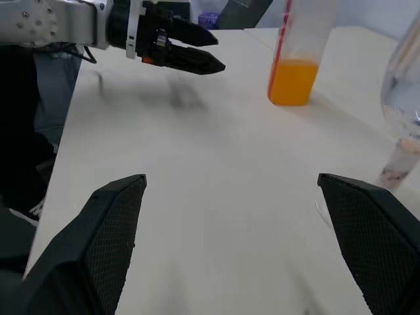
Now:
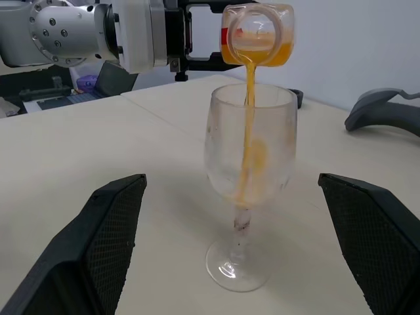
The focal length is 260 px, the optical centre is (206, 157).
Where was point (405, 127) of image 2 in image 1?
out of view
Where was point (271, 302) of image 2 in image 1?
hidden
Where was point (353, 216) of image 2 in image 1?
on the gripper
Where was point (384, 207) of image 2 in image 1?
on the gripper
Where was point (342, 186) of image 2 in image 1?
on the gripper
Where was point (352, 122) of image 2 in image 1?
out of view
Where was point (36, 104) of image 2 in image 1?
hidden
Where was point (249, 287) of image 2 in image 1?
hidden
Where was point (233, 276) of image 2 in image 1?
hidden
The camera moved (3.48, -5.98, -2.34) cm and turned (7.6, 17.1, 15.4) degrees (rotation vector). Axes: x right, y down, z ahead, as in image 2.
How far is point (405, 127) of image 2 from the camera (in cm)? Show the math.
Same point in image 1: out of view, so can't triangulate
Estimated depth ≈ 47.3 cm
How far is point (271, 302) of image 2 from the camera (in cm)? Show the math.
Same point in image 1: hidden, so can't triangulate
Estimated depth ≈ 23.8 cm
